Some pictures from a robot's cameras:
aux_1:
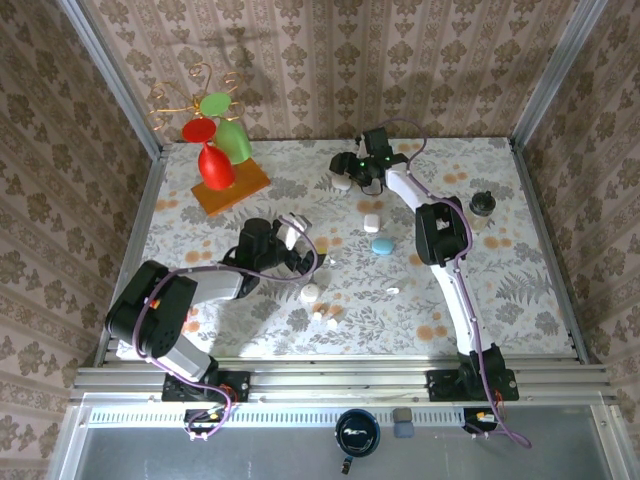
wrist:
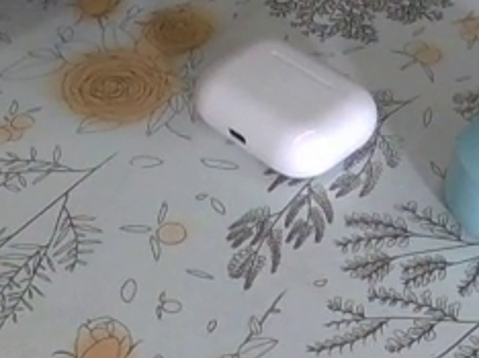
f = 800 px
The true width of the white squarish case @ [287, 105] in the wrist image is 0.06 meters.
